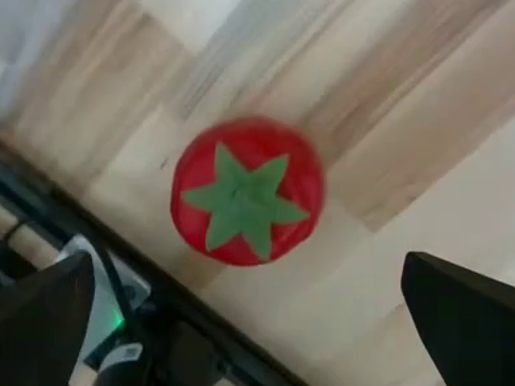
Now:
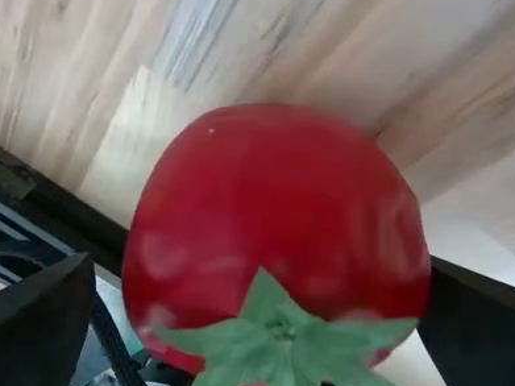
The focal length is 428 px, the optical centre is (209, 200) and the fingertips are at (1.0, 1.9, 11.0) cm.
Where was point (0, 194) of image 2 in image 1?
[32, 186]
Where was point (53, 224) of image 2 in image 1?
[67, 214]
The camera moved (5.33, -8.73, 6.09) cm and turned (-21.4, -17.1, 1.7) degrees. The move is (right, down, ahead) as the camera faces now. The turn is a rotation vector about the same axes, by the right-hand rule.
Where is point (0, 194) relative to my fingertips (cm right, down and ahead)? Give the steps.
Match in image 1: (32, 186)
Lens distortion: small
Corrected for the turn = (32, 186) rotated by (21.4, 17.1, -1.7) degrees = (159, 26)
Parallax in y = 26 - 194 = -168 px
Pixels from centre = 26 - 200 = -174 px
Depth = (focal length · move down - pixels from centre · move ahead) / parallax = (428 · (-8.73) - (-174) · 6.09) / (-168) = (-3736.44 - (-1059.66)) / (-168) = -2676.78 / (-168) = 15.9 cm
Right of the camera = (x - centre x) · depth / focal length = (0 - 209) · 15.9 / 428 = -7.8 cm
Down from the camera = (y - centre y) · depth / focal length = (194 - 200) · 15.9 / 428 = -0.2 cm
Offset = (right, down, depth) - fingertips = (-7.8, -0.2, 15.9) - (1.0, 1.9, 11.0) = (-8.8, -2.1, 4.9) cm
Is that point where the fingertips would close? no
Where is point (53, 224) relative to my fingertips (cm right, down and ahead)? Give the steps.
Match in image 1: (67, 214)
Lens distortion: small
Corrected for the turn = (67, 214) rotated by (21.4, 17.1, -1.7) degrees = (195, 53)
Parallax in y = 53 - 224 = -171 px
Pixels from centre = 53 - 200 = -147 px
Depth = (focal length · move down - pixels from centre · move ahead) / parallax = (428 · (-8.73) - (-147) · 6.09) / (-171) = (-3736.44 - (-895.23)) / (-171) = -2841.21 / (-171) = 16.6 cm
Right of the camera = (x - centre x) · depth / focal length = (53 - 209) · 16.6 / 428 = -6.1 cm
Down from the camera = (y - centre y) · depth / focal length = (224 - 200) · 16.6 / 428 = 0.9 cm
Offset = (right, down, depth) - fingertips = (-6.1, 0.9, 16.6) - (1.0, 1.9, 11.0) = (-7.1, -1.0, 5.6) cm
Is that point where the fingertips would close? no
